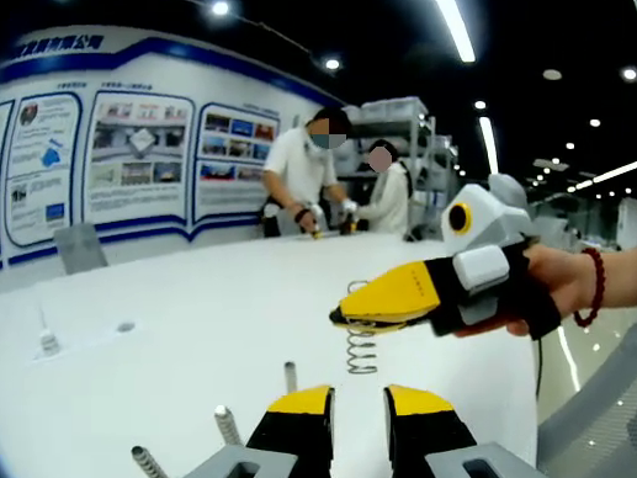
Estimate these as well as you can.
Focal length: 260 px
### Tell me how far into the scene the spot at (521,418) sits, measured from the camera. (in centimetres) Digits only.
17.0

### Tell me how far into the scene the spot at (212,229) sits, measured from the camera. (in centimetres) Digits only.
235.4

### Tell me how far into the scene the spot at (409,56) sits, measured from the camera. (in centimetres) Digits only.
250.6

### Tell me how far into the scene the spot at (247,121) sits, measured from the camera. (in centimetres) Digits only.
242.1

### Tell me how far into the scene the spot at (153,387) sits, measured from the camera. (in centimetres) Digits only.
24.0

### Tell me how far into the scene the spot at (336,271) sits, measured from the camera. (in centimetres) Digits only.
79.2

